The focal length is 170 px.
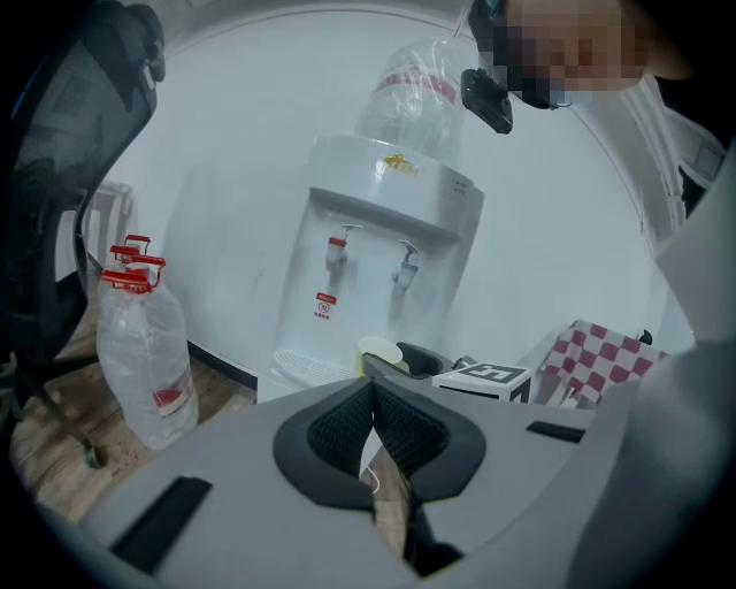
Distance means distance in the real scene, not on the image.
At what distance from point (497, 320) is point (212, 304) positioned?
1.076m

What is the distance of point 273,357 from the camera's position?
0.271m

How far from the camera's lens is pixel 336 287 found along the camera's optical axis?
0.278m

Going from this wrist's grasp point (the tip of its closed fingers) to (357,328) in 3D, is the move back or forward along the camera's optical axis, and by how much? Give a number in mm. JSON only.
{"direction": "forward", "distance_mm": 180}

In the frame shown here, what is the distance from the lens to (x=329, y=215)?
24.2 centimetres

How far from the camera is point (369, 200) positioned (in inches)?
8.94

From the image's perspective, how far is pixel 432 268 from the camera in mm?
267

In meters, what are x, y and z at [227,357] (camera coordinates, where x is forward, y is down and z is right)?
(0.569, 0.259, -0.577)

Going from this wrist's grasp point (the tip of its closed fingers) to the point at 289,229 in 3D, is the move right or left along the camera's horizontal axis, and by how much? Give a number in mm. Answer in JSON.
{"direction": "left", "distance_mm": 126}

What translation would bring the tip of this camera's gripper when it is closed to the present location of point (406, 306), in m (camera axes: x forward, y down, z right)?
(0.173, -0.032, 0.054)

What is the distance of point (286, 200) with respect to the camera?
18.53 inches

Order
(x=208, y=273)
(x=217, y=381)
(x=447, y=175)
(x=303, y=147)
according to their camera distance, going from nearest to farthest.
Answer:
(x=447, y=175)
(x=303, y=147)
(x=208, y=273)
(x=217, y=381)

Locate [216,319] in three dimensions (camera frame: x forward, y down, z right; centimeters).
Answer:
(53.6, 9.8, -58.1)

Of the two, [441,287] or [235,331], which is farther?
[235,331]

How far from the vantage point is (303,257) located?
0.255 metres

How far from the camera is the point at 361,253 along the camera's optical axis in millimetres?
267

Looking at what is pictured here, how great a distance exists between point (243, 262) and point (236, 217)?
0.156m

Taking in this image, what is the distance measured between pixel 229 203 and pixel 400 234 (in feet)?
1.991

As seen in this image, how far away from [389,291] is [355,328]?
84 millimetres

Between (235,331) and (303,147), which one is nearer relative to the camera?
(303,147)

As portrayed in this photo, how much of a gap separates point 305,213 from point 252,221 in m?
0.393

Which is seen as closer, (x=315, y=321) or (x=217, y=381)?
(x=315, y=321)

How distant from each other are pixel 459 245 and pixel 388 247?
0.111 meters

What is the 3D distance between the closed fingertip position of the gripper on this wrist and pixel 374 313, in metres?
0.177

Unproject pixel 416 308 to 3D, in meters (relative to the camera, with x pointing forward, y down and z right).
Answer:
(0.283, 0.025, 0.080)

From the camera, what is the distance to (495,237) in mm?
512

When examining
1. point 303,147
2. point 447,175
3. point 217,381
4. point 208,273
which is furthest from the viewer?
point 217,381
